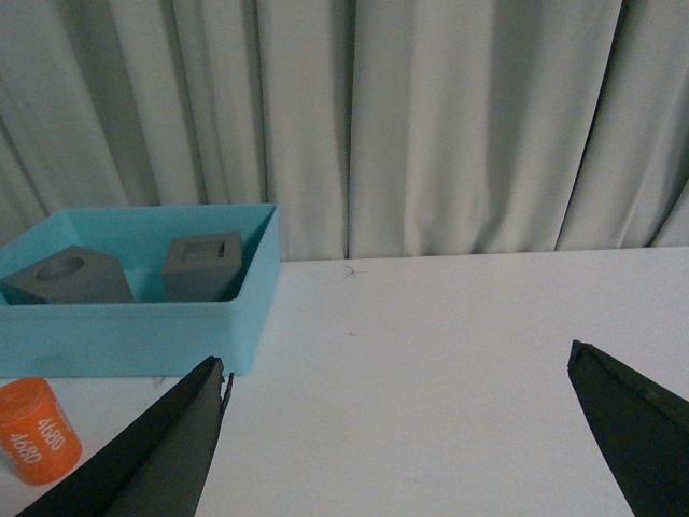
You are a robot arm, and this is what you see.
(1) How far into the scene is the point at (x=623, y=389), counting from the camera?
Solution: ~8.2 centimetres.
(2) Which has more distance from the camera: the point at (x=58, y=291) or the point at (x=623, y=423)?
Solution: The point at (x=58, y=291).
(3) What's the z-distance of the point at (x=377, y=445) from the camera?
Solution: ~38.1 centimetres.
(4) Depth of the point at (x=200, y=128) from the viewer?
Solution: ~53.6 centimetres.
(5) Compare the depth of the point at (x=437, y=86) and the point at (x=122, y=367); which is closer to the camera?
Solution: The point at (x=122, y=367).
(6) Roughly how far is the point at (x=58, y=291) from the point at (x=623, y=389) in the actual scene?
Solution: ~52.4 centimetres.
